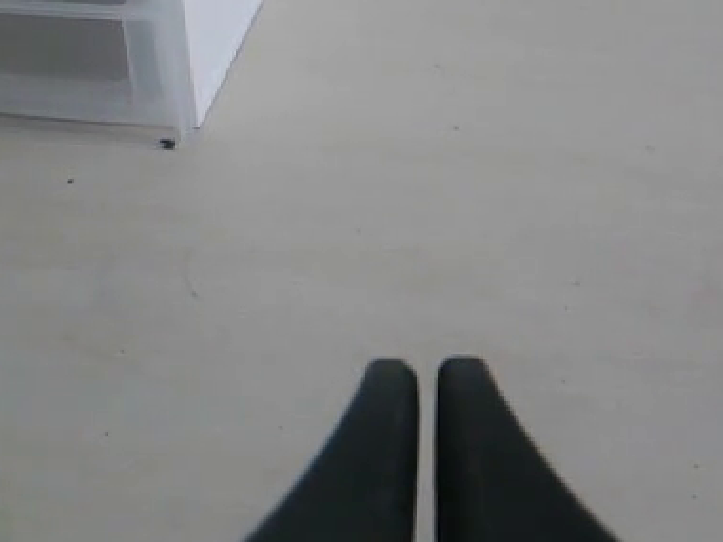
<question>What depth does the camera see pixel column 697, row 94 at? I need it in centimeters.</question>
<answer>Close to 51.9 cm.</answer>
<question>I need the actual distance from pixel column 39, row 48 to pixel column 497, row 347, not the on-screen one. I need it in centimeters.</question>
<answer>They're about 27.4 cm apart.</answer>
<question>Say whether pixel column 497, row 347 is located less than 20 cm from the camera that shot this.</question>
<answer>No</answer>
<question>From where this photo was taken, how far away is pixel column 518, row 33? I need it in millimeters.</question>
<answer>Roughly 577 mm.</answer>
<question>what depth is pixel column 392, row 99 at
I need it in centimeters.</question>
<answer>About 51.5 cm.</answer>
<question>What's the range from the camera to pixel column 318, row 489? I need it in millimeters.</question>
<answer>The depth is 87 mm.</answer>
